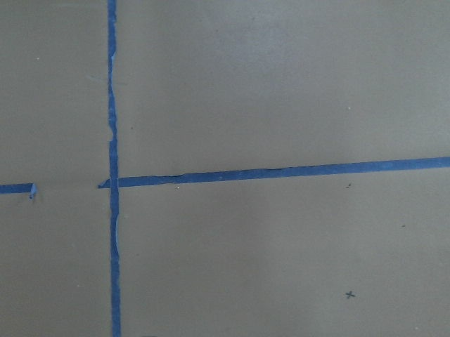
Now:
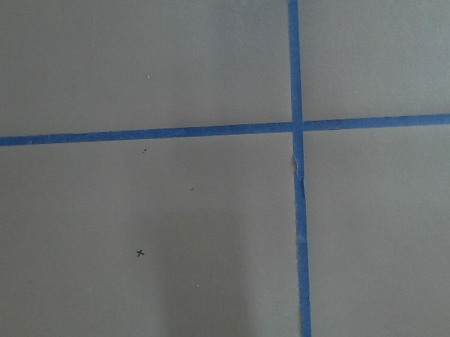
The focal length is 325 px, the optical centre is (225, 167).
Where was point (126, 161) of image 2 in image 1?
[329, 197]
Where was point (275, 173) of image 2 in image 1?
out of view
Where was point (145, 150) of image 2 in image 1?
[349, 185]
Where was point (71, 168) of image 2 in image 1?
[267, 205]
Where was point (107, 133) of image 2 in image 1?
[307, 167]
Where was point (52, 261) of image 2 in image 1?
[251, 305]
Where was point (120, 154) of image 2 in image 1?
[322, 190]
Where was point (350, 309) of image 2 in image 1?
out of view
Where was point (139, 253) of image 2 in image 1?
[349, 294]
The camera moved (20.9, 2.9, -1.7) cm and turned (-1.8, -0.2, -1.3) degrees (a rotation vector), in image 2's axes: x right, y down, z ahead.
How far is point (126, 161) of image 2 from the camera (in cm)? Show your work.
Match in image 1: (329, 197)
Lens distortion: small
With the camera's turn undone = (329, 197) rotated by (1.8, 0.2, 1.3) degrees = (329, 189)
Parallax in x = 329 − 126 = 203 px
Pixels from centre = 329 − 225 = 104 px
Depth = (focal length × move right − pixels from centre × move ahead) ÷ parallax = (325 × 20.9 − 104 × (-1.7)) ÷ 203 = (6792.5 − (-176.8)) ÷ 203 = 6969.3 ÷ 203 = 34.3 cm
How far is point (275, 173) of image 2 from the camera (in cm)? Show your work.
Match in image 1: out of view, so can't triangulate
Depth by eye ≈ 32.7 cm
